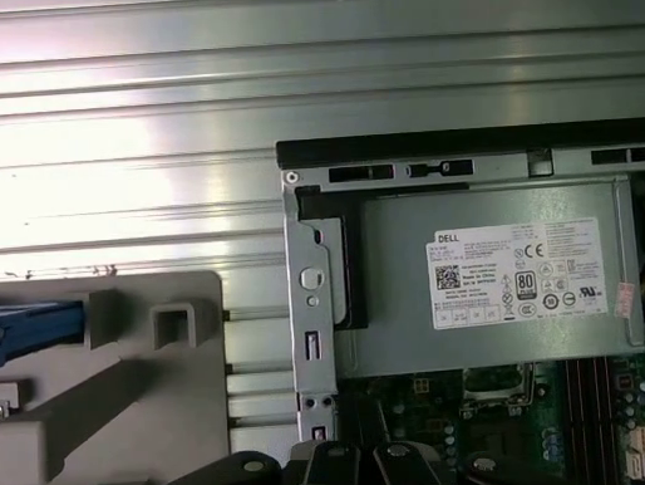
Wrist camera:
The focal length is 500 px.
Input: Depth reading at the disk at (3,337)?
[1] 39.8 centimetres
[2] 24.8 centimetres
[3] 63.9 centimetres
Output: 2
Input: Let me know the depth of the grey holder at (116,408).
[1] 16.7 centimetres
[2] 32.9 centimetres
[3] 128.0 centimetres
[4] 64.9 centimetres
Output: 2
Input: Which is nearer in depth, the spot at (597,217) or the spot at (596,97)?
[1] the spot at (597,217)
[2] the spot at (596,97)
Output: 1
